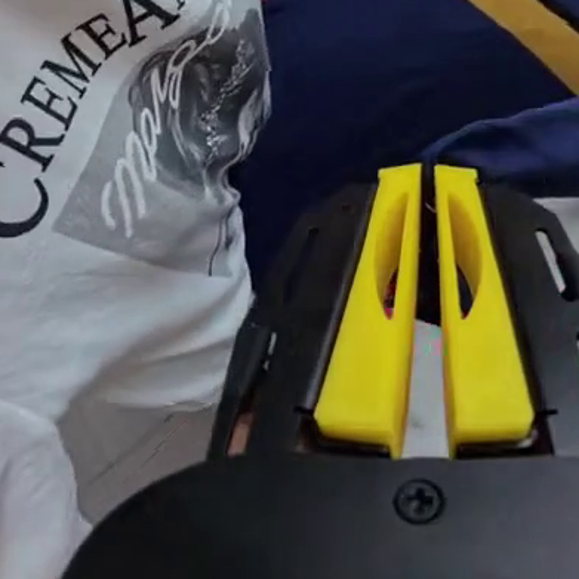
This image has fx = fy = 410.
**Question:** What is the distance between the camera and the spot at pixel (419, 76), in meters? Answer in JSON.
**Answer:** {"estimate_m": 0.454}

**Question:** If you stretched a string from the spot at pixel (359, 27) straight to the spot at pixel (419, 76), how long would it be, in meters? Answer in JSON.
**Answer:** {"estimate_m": 0.129}

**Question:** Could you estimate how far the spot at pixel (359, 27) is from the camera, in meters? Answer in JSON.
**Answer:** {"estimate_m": 0.496}

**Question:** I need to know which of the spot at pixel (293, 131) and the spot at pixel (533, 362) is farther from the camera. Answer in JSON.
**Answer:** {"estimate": "spot at pixel (293, 131)"}

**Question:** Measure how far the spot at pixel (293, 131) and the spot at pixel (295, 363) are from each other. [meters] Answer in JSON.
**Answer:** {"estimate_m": 0.502}

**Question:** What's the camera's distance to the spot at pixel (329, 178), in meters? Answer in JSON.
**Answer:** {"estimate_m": 0.497}

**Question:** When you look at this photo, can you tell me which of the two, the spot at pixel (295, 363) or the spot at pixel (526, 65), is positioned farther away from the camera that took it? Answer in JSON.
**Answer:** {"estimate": "spot at pixel (526, 65)"}

